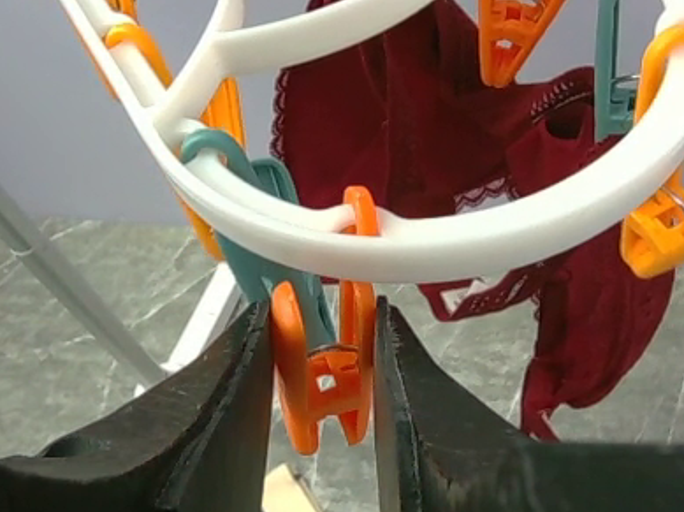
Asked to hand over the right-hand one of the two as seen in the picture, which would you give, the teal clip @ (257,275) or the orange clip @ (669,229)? the orange clip
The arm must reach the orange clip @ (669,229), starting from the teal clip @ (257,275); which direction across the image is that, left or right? right
